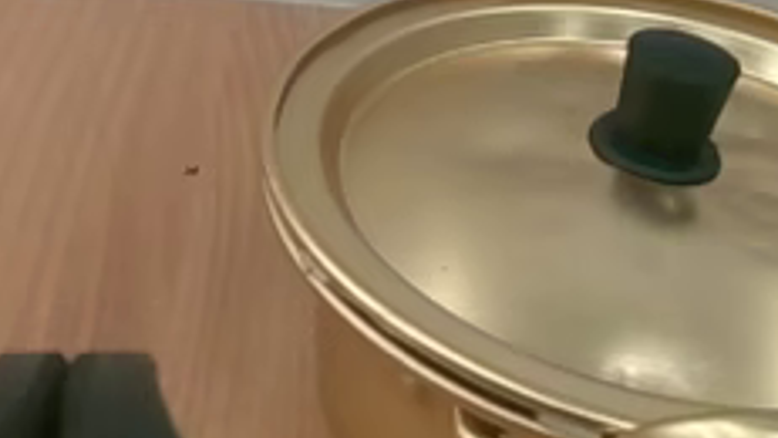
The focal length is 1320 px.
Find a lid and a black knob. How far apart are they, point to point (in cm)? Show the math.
Lid: at (634, 203), depth ≈ 26.3 cm
Black knob: at (678, 75), depth ≈ 26.1 cm
Gap in the image plane ≈ 2.7 cm
Depth gap = 26.3 − 26.1 = 0.2 cm
Total distance = √(gap in the image plane² + depth gap²) = √(2.7² + 0.2²) = 2.7 cm
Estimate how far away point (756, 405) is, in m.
0.223
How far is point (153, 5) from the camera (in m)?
0.490
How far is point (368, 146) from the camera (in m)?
0.289
